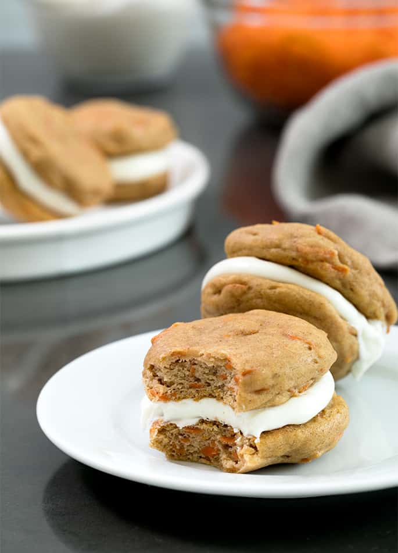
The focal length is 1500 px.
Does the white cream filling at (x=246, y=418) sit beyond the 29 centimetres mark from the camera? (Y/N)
Y
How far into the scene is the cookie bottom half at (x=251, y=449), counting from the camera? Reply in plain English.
I'd estimate 51.7 centimetres.
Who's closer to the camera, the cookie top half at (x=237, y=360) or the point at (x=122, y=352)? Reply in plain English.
The cookie top half at (x=237, y=360), by the look of it.
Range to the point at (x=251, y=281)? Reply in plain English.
Estimated at 58.2 centimetres.
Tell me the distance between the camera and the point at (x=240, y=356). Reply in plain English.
51.7 centimetres.
